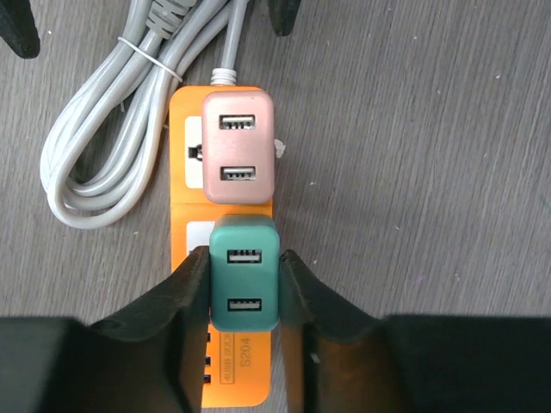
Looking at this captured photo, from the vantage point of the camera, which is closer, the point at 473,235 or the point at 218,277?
the point at 218,277

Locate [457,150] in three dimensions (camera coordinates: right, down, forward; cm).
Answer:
(10.4, -3.2, 21.9)

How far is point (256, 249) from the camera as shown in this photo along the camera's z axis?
0.135 meters

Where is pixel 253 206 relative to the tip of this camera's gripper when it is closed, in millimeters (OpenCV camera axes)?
(3, -20, 10)

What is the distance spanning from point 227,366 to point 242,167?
10.3 centimetres

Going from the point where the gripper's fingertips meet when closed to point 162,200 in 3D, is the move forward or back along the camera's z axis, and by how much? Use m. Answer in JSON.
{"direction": "forward", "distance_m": 0.054}

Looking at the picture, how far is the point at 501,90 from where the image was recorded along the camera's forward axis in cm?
22.0

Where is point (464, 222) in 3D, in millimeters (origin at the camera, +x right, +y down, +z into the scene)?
(110, 9, 223)

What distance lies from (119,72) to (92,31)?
3.7 centimetres

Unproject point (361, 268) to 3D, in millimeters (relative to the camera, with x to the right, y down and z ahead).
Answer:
(49, 36, 218)

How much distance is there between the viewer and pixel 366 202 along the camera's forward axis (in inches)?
8.49

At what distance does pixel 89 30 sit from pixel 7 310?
0.526 ft

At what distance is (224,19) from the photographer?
187 millimetres

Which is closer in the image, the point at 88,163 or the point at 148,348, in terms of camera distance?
the point at 148,348

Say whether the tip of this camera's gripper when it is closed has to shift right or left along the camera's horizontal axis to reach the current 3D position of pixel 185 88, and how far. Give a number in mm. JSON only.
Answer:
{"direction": "left", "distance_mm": 28}

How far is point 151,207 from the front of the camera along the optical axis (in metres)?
0.202

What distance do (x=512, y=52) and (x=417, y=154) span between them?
0.079m

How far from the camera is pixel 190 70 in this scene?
0.199 meters

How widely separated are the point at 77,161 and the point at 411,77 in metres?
0.189

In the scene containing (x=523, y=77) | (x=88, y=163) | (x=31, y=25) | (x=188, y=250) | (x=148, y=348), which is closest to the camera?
(x=148, y=348)

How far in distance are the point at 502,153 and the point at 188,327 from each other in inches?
8.20

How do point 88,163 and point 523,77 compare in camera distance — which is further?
point 523,77

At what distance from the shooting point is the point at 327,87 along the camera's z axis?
0.683ft

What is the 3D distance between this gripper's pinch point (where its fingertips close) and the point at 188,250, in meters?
0.036

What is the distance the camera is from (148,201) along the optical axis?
20.2cm

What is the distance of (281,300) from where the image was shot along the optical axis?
13.3 centimetres

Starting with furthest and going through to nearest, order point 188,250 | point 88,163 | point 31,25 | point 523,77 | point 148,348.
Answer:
point 523,77 > point 88,163 > point 188,250 > point 31,25 > point 148,348
